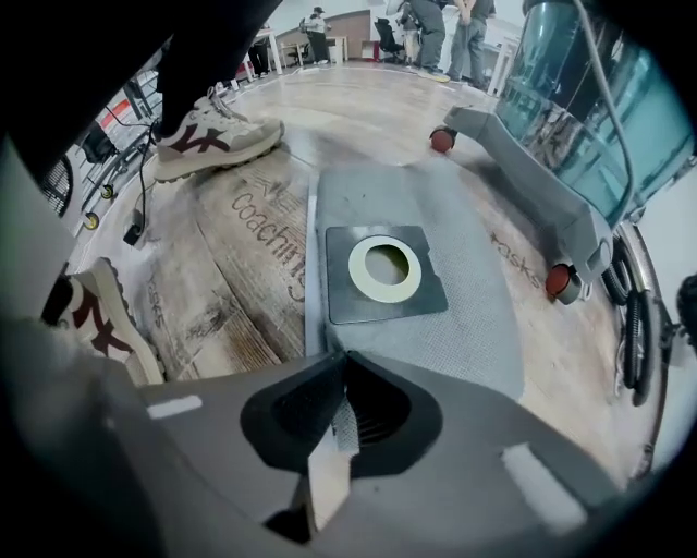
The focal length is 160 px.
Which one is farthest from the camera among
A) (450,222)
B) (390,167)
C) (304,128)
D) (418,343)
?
(304,128)

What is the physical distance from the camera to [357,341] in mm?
129

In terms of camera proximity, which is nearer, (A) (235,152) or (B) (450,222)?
(B) (450,222)

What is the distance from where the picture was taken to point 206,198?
0.221 metres

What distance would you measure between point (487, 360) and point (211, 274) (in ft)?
1.034

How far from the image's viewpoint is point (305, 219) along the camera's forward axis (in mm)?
187

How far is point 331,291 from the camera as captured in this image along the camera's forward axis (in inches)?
5.64

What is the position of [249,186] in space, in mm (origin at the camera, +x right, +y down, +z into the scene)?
(-156, -133, 220)

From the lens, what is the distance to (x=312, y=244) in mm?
171

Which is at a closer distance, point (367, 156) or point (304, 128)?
point (367, 156)

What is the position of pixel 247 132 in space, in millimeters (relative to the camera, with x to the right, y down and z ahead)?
(-176, -242, 207)

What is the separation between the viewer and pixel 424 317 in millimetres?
135

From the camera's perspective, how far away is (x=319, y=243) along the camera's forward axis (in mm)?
167

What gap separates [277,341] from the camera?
0.138 m

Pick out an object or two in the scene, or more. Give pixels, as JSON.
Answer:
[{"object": "white sneaker", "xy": [212, 136]}]

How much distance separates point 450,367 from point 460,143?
44.1cm

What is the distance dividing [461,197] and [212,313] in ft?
1.135

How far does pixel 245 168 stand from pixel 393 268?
1.025 feet
